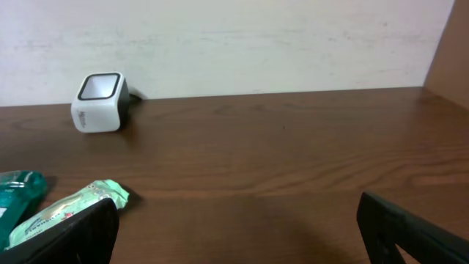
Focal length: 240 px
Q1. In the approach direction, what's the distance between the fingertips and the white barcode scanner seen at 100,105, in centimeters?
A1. 34.0

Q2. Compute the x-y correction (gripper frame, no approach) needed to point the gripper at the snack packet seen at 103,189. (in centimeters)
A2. left 15.7, down 11.3

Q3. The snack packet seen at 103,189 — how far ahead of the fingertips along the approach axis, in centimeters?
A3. 15.8

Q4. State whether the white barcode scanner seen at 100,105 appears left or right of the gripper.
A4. left

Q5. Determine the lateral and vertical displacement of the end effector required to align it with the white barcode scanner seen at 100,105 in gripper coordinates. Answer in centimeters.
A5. left 24.5, down 6.6

